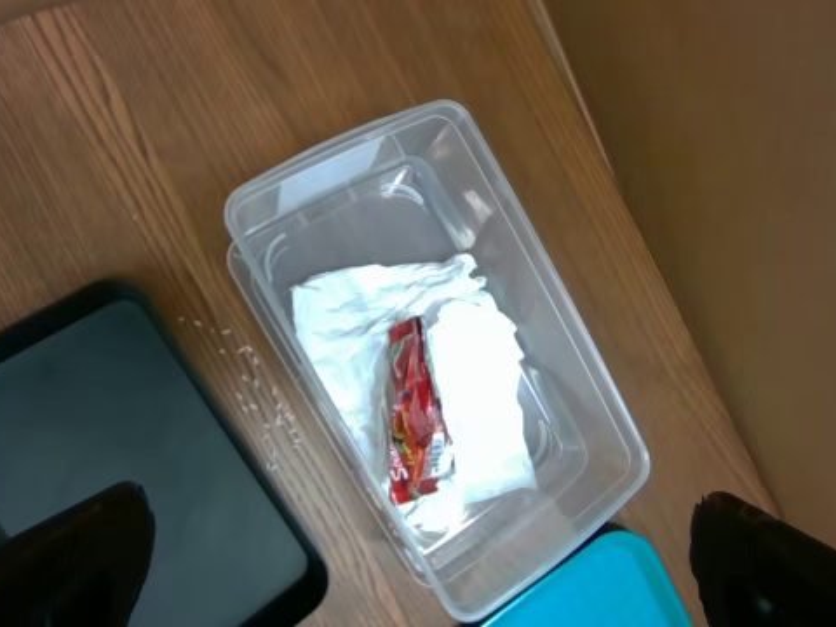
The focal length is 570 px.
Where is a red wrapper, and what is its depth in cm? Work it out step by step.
Position in the image: (420, 464)
Opposite edges: (419, 317), (421, 495)
Span in the image = √((421 - 419)² + (495 - 317)²) = 178 px
Actual span ≈ 13.0 cm
Distance from the camera = focal length · actual span / span in the image = 570 · 13.0 / 178 = 41.6 cm
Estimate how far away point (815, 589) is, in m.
0.07
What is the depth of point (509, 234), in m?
0.41
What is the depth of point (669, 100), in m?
0.49
